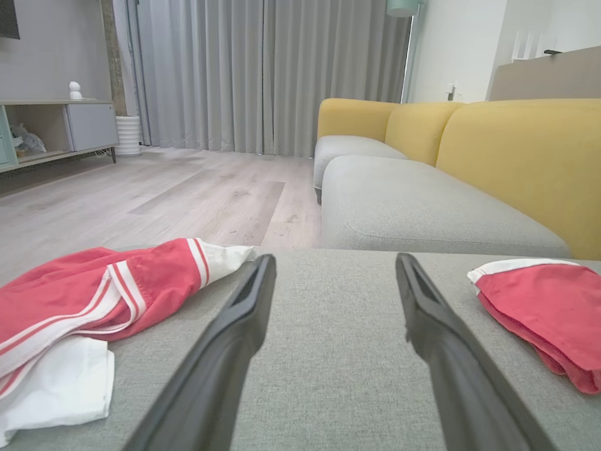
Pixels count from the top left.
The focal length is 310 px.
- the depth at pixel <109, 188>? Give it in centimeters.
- Close to 205.7 cm.
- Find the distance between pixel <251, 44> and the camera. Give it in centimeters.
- Its depth is about 332.6 cm.
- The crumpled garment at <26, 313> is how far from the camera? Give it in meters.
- Somewhere near 0.258 m.
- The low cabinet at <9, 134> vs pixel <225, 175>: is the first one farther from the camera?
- no
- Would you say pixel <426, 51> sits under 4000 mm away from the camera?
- yes
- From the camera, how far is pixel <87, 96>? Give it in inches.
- Looks like 111.5 in.
